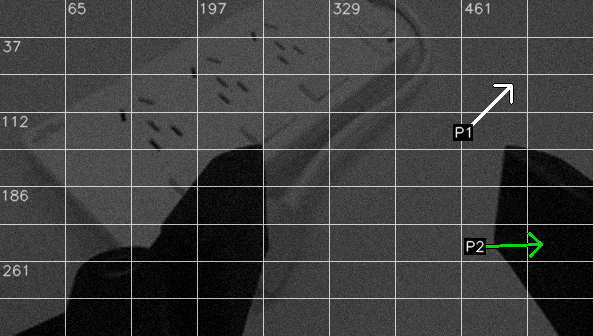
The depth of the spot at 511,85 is 32 cm.
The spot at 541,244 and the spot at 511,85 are 27 cm apart.
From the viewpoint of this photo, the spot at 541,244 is 9 cm away.
